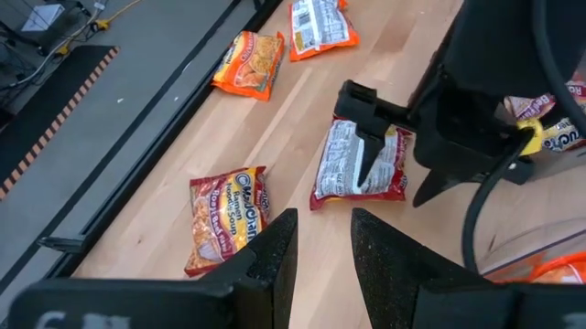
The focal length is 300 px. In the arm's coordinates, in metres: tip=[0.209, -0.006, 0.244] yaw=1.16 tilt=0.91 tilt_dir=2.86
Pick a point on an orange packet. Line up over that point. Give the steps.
Orange packet: at (244, 76)
Spot straight below the gripper: (343, 306)
Gap right in the image: about -0.135 m
Gap up in the image: about 0.356 m
Image right, in the arm's axes = (cos(yaw), sin(yaw)) = (cos(1.16), sin(1.16)) = (0.399, 0.917)
Image up, in the arm's axes = (-sin(yaw), cos(yaw)) = (-0.917, 0.399)
Move = gap right * image right + gap up * image up = -0.135 * (0.399, 0.917) + 0.356 * (-0.917, 0.399) = (-0.380, 0.018) m
Target = tip + move = (0.209, -0.006) + (-0.380, 0.018) = (-0.171, 0.012) m
Distance to move = sqrt((-0.380)^2 + 0.018^2) = 0.380 m
Already lined up (within 0.02 m)? 0.380 >= 0.02, so no
